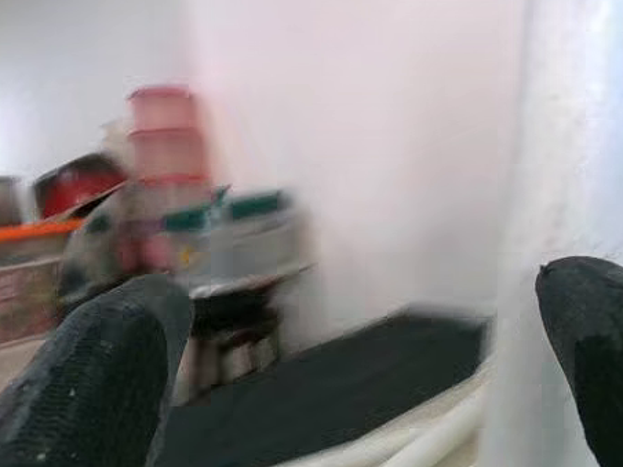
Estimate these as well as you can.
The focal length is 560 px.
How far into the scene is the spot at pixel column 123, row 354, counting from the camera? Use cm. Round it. 7
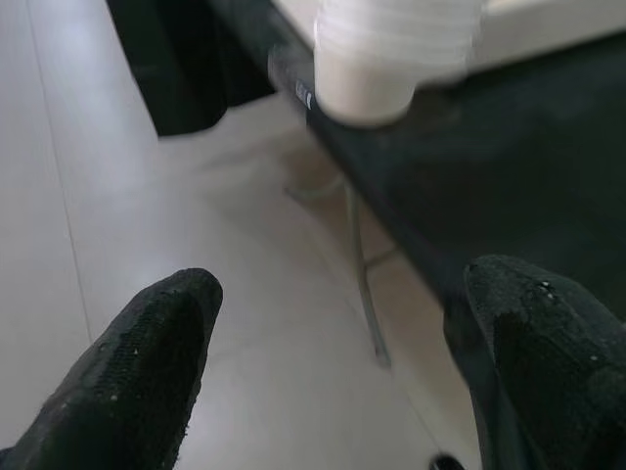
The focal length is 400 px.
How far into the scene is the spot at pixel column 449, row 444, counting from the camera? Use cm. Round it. 80
